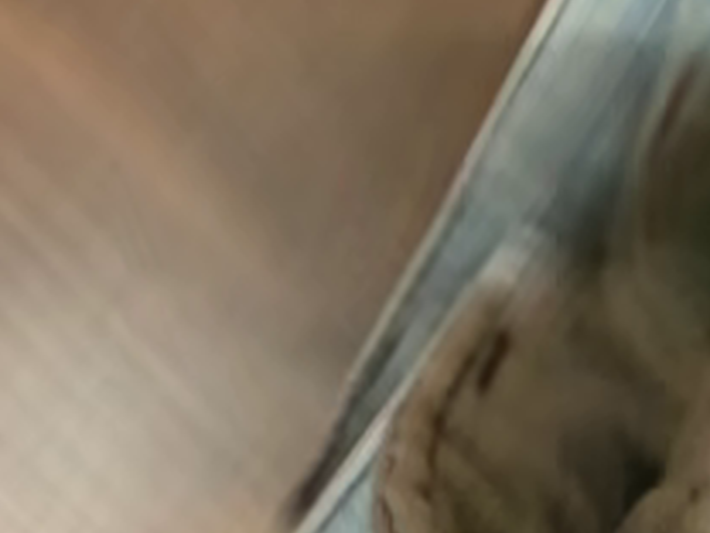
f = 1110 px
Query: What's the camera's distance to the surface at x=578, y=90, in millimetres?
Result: Looks like 189 mm.
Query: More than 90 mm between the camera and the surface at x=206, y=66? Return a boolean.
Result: true
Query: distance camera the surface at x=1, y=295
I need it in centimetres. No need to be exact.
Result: 21 cm or so.
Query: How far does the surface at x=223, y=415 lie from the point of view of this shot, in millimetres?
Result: Depth: 212 mm.
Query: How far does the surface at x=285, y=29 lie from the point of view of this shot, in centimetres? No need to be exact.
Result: Around 20 cm.
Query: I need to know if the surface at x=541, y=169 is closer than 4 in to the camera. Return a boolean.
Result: false
